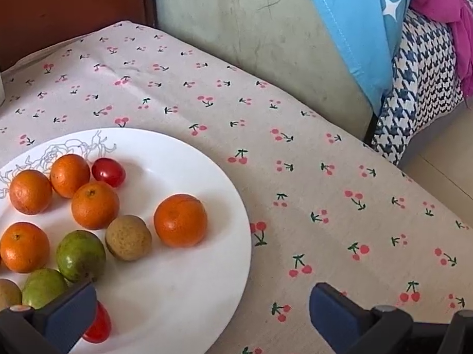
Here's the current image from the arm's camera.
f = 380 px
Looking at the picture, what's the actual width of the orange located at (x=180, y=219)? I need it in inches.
My estimate is 1.2in.

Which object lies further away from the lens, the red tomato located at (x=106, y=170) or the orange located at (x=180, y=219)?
It's the red tomato.

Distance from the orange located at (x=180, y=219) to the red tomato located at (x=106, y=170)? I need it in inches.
My estimate is 2.9in.

